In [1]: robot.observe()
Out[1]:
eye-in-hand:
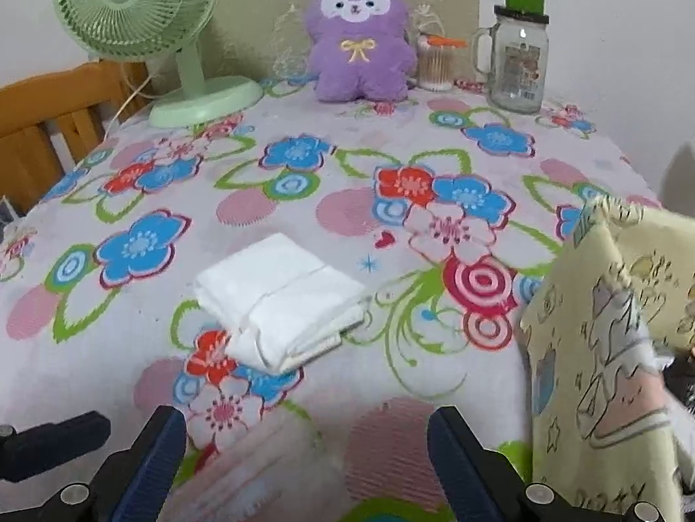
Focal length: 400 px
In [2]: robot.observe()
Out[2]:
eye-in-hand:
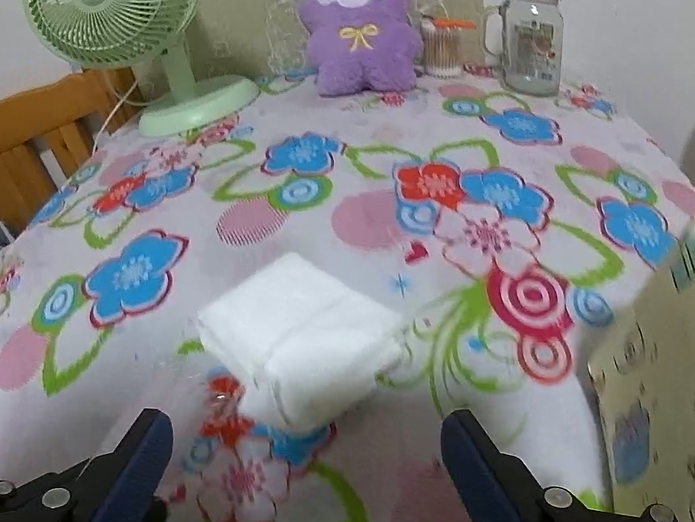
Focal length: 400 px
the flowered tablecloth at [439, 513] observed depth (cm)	14
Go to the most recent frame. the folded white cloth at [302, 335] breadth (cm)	7
